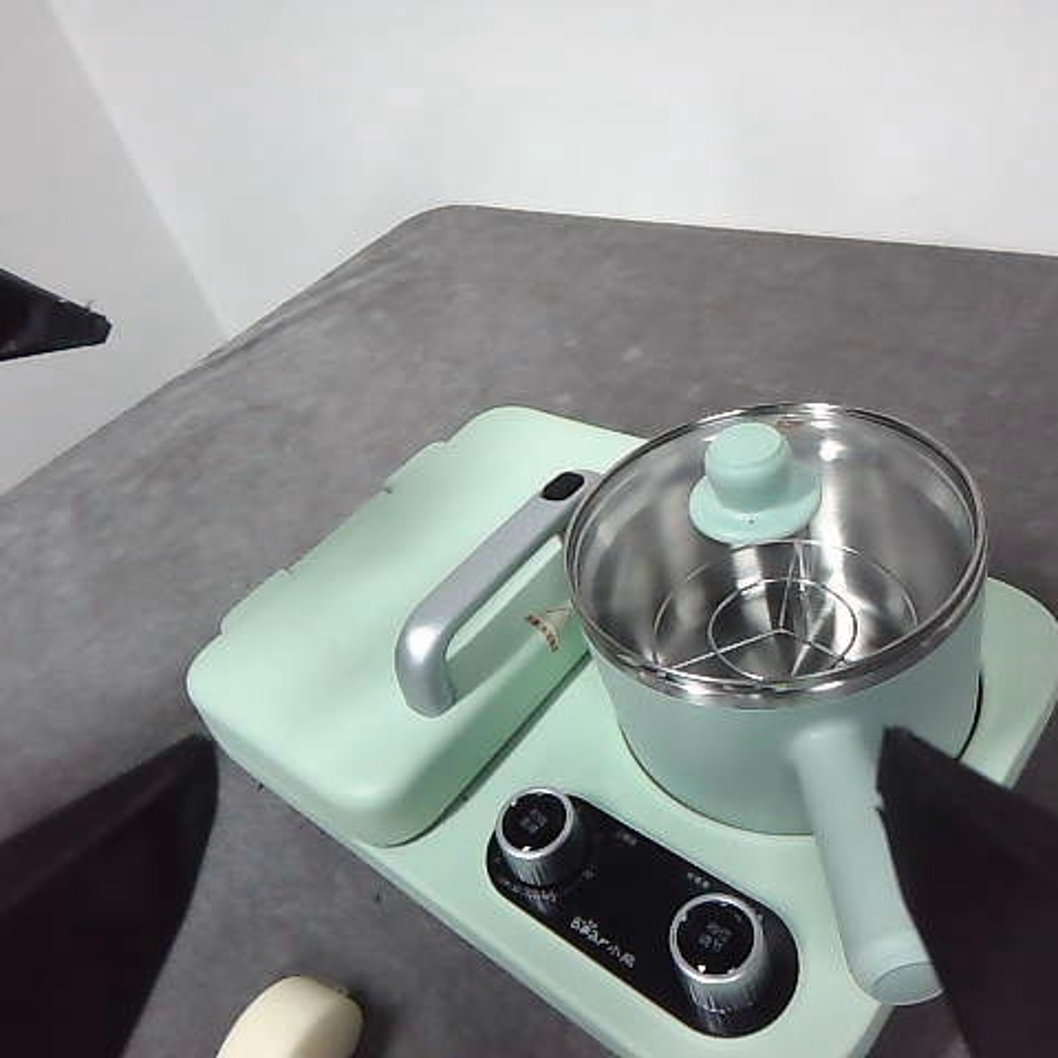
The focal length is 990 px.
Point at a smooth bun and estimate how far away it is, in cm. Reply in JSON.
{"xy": [298, 1021], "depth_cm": 39.9}
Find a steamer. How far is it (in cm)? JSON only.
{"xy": [783, 598], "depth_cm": 39.8}
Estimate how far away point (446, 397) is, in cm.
79.9
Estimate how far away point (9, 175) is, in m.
1.382
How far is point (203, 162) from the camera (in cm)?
138.7
